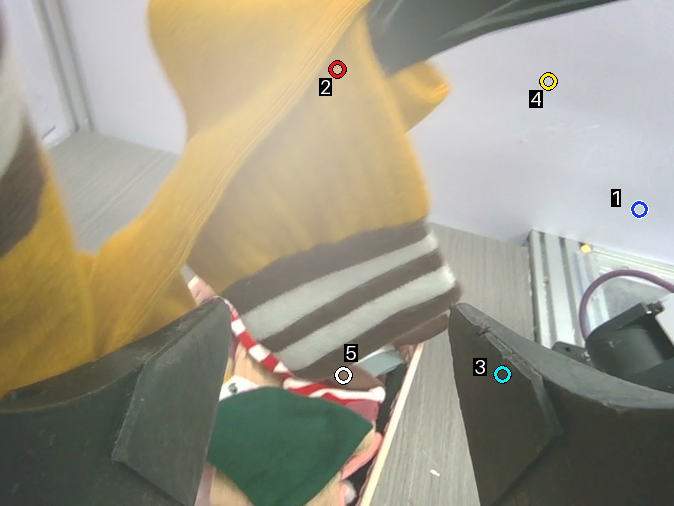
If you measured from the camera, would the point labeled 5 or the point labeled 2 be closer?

point labeled 2

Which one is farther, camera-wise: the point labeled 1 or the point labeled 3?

point labeled 1

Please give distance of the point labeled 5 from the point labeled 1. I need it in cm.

50.0

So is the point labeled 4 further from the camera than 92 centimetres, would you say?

no

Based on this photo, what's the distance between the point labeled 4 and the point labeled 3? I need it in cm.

53.8

